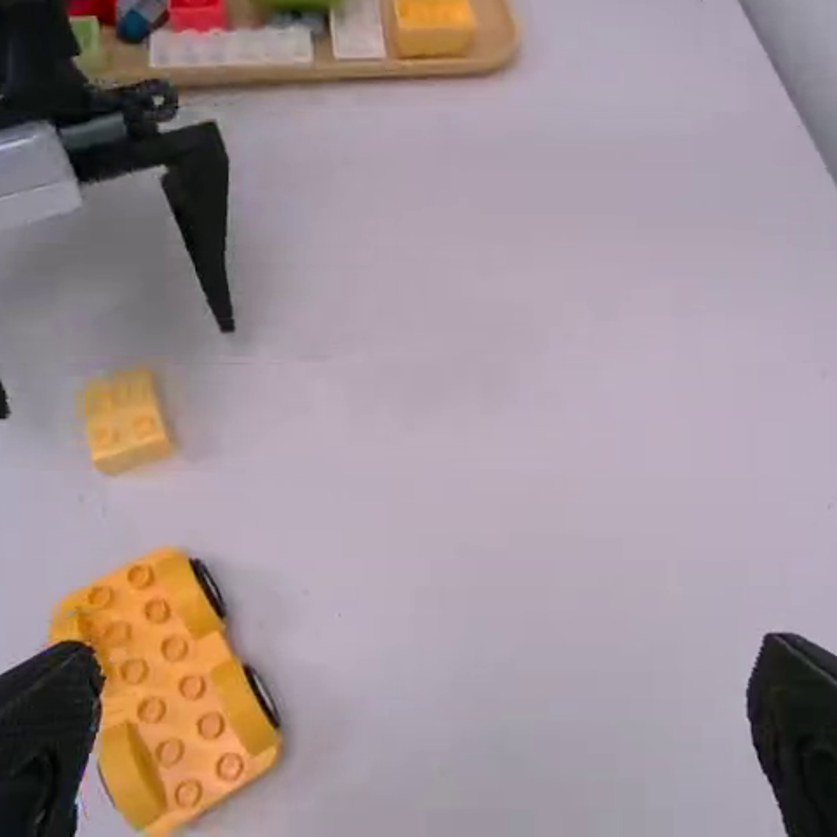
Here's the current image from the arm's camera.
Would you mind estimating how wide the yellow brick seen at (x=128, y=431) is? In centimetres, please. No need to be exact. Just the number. 3
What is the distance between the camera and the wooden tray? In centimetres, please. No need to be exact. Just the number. 44
